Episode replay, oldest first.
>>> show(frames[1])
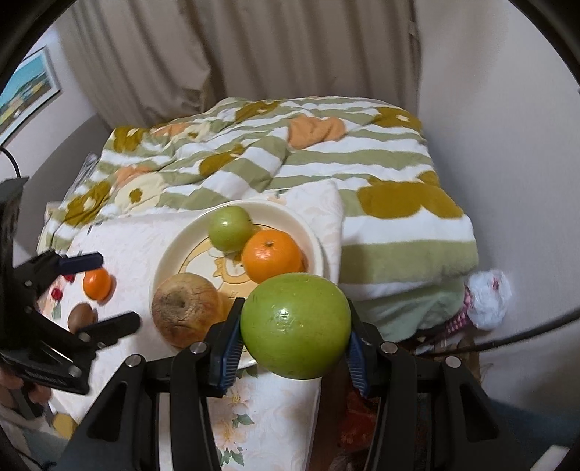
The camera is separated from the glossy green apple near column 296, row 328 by 7.8 cm.
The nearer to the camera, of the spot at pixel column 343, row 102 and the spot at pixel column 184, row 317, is the spot at pixel column 184, row 317.
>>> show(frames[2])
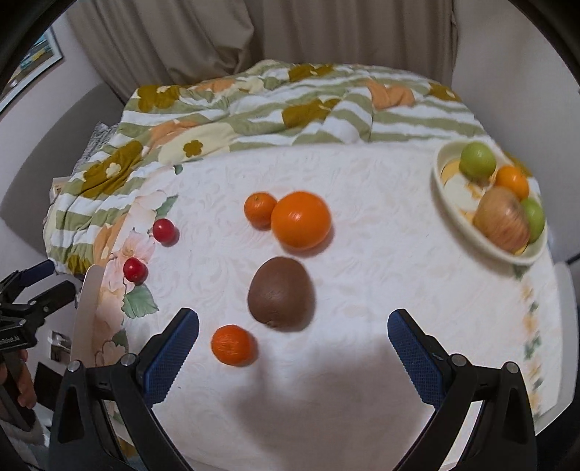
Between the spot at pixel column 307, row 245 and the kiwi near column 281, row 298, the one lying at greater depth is the spot at pixel column 307, row 245.
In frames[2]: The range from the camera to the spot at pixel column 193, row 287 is 22.3 cm.
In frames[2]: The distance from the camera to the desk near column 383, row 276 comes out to 19.7 cm.
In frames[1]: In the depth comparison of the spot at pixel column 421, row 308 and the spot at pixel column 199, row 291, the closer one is the spot at pixel column 199, row 291.
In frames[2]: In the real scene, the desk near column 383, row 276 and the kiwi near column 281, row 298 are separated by 10.0 cm, point to point.
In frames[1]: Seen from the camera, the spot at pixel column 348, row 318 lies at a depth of 8.6 cm.
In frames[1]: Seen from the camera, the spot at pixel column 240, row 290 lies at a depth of 23.5 cm.
